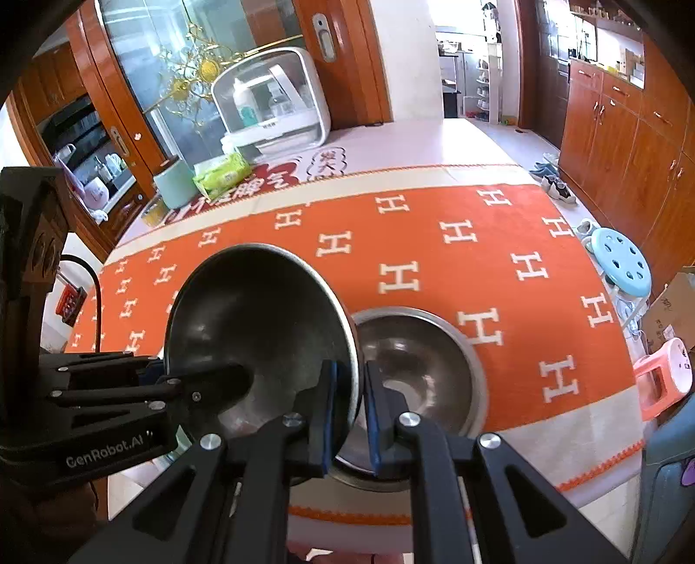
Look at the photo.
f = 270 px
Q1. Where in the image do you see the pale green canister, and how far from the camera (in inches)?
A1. (173, 184), 21.4 in

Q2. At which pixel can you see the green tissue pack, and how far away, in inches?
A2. (221, 173), 21.3 in

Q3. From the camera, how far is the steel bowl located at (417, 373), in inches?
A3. 8.2 in

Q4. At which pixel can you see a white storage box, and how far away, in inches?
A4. (278, 104), 20.1 in

